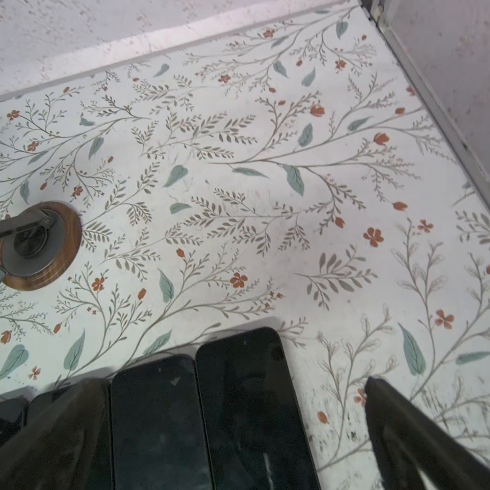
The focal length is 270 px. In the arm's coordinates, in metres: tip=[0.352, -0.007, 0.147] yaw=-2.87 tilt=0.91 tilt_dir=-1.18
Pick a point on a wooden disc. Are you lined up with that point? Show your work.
Wooden disc: at (31, 283)
Spot straight below the gripper: (257, 383)
Gap right in the picture: about -0.220 m
Gap up in the picture: about 0.085 m
Picture right, in the arm's axes = (cos(yaw), sin(yaw)) = (cos(-2.87), sin(-2.87)) = (-0.963, -0.268)
Picture up, in the arm's axes = (-sin(yaw), cos(yaw)) = (0.268, -0.963)
Move = gap right * picture right + gap up * picture up = -0.220 * (-0.963, -0.268) + 0.085 * (0.268, -0.963) = (0.235, -0.023) m
Target = tip + move = (0.352, -0.007) + (0.235, -0.023) = (0.587, -0.030) m
Length of the move = sqrt(0.235^2 + (-0.023)^2) = 0.236 m
Lined up (within 0.02 m)? 0.236 >= 0.02, so no
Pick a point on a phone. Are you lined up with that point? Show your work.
Phone: at (259, 451)
Spot straight below the gripper: (257, 383)
Gap right in the picture: about -0.001 m
Gap up in the picture: about -0.040 m
Picture right, in the arm's axes = (cos(yaw), sin(yaw)) = (cos(-2.87), sin(-2.87)) = (-0.963, -0.268)
Picture up, in the arm's axes = (-sin(yaw), cos(yaw)) = (0.268, -0.963)
Move = gap right * picture right + gap up * picture up = -0.001 * (-0.963, -0.268) + (-0.040) * (0.268, -0.963) = (-0.010, 0.039) m
Target = tip + move = (0.352, -0.007) + (-0.010, 0.039) = (0.342, 0.032) m
Length of the move = sqrt((-0.010)^2 + 0.039^2) = 0.040 m
Lined up (within 0.02 m)? 0.040 >= 0.02, so no
